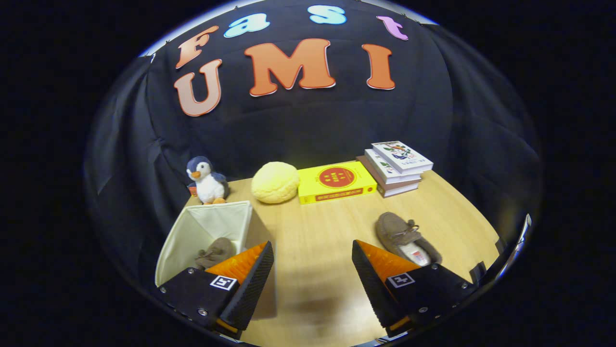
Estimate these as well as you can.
[request] is the yellow bun-shaped plush thinner than 7.4 in across
A: No B: Yes
[reply] B
[request] Guess how far the small penguin toy is from the lens.
A: 31 in B: 20 in C: 13 in D: 48 in
[reply] B
[request] At what distance from the camera does the fuzzy brown shoe at x=398, y=235 appear?
A: 1 in B: 11 in C: 5 in D: 3 in
[reply] B
